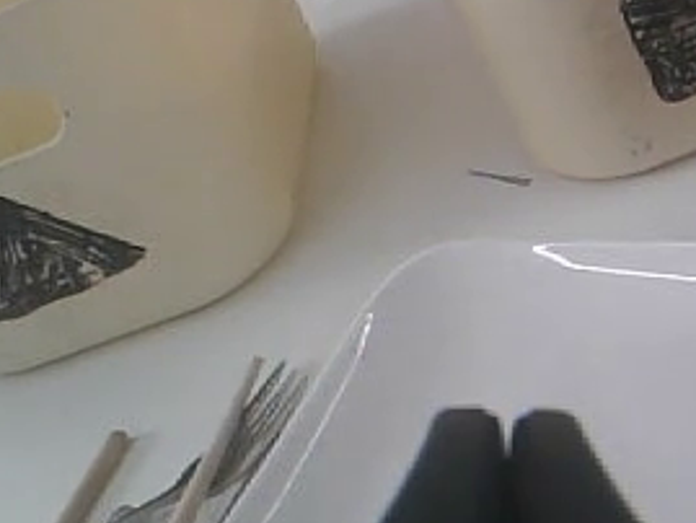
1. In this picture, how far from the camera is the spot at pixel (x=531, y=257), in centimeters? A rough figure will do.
41 centimeters
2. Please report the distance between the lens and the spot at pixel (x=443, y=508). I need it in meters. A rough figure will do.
0.10 meters
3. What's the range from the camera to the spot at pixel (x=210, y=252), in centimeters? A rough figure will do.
50 centimeters
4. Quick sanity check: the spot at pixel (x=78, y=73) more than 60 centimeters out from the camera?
no
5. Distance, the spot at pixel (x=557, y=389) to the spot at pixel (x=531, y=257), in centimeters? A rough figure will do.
5 centimeters
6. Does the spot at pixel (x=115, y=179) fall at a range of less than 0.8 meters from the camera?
yes
